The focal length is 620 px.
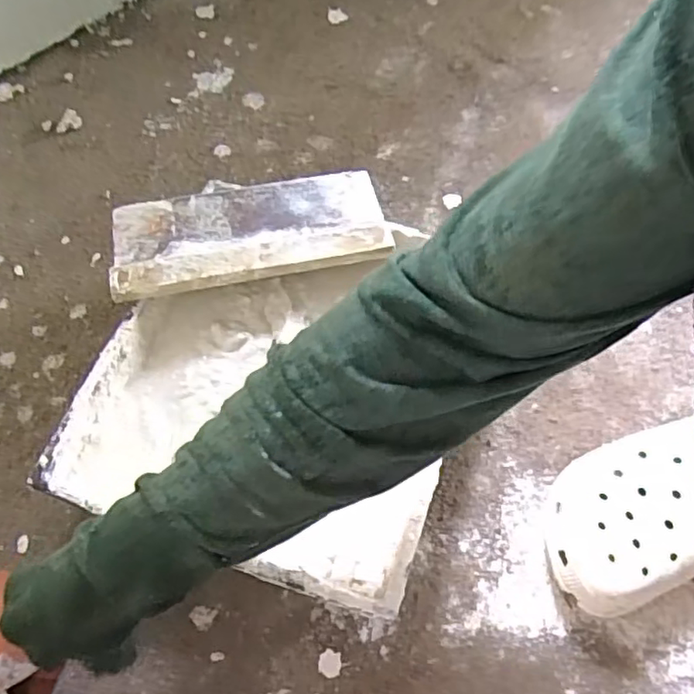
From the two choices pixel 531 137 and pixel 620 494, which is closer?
pixel 620 494

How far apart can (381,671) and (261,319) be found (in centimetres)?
30.5

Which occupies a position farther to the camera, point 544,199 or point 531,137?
point 531,137

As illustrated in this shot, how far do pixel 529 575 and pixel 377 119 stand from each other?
0.542 m

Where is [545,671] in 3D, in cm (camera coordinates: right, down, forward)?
(14.6, 23.9, 45.2)

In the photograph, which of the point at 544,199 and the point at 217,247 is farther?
the point at 217,247

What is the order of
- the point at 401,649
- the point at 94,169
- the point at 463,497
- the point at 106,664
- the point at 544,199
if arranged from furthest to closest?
the point at 94,169 > the point at 463,497 > the point at 401,649 > the point at 106,664 > the point at 544,199

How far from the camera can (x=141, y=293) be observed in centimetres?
52.0

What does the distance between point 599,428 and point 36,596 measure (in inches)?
18.02

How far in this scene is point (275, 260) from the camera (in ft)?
1.763

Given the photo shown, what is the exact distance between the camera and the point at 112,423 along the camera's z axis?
511mm

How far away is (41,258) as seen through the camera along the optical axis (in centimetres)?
65.0

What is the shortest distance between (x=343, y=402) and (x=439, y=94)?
0.595 m

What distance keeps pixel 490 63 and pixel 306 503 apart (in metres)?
0.699

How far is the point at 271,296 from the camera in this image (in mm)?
572

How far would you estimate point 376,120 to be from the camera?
757 millimetres

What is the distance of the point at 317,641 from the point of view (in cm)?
46.2

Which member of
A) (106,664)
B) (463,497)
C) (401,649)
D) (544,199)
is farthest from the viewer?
(463,497)

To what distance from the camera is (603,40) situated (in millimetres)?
830

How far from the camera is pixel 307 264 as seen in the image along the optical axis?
54.4cm

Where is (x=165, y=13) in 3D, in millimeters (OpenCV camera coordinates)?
(-249, -458, 853)

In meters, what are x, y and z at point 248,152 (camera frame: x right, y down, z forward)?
(-0.117, -0.230, 0.733)

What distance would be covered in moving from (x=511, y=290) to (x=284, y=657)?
0.347m
